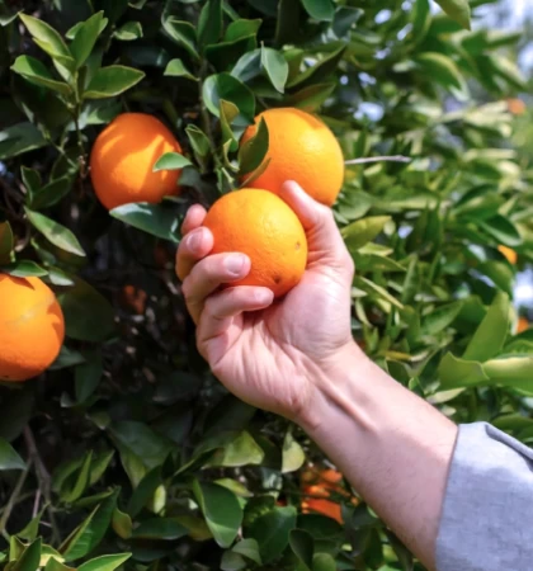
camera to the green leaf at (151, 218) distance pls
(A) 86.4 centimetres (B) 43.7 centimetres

A

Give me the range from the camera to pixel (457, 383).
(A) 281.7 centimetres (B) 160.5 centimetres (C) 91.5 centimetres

C

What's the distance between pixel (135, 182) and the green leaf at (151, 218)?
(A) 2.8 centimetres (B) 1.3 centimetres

A

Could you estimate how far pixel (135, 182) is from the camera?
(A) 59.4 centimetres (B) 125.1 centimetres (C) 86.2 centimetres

C

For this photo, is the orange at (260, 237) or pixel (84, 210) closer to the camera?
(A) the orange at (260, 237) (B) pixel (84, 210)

A

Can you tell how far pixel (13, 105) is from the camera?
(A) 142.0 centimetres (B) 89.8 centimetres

B

